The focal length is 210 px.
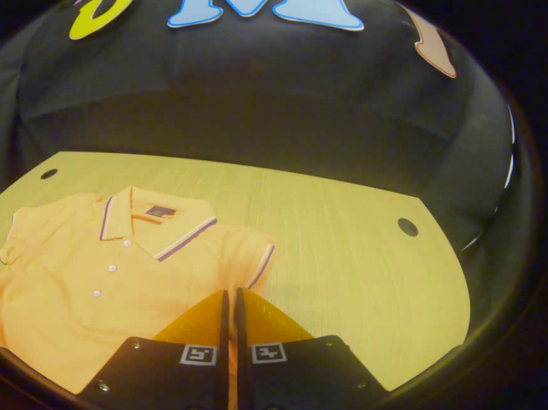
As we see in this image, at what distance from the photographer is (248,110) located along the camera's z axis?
1.076 ft

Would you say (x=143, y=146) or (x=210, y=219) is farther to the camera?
(x=143, y=146)

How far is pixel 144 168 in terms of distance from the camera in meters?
0.35

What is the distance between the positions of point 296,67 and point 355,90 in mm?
114

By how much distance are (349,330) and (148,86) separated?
530 mm

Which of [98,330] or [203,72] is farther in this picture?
[203,72]

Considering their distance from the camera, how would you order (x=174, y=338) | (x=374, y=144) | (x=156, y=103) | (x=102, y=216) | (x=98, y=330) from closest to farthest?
(x=174, y=338)
(x=98, y=330)
(x=102, y=216)
(x=156, y=103)
(x=374, y=144)

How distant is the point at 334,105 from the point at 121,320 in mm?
460

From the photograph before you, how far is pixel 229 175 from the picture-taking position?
377mm

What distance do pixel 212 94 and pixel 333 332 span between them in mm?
430

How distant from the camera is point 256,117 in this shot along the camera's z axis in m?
0.34

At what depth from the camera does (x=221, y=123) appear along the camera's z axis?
13.63 inches

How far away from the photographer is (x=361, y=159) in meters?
0.40

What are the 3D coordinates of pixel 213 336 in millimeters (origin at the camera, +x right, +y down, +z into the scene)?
(-26, 75, 78)

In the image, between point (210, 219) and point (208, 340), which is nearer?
point (208, 340)

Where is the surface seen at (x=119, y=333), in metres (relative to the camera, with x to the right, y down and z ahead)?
(-0.131, 0.138, 0.107)

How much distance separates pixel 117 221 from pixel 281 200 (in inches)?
10.14

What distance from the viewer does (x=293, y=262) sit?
23.6 centimetres

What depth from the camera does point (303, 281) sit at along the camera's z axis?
0.21 m

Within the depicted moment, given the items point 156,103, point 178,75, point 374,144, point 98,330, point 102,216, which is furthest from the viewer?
point 374,144

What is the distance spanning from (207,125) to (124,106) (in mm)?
200

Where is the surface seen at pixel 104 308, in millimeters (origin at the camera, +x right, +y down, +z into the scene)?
(-158, 120, 120)

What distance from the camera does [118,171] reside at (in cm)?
32.0
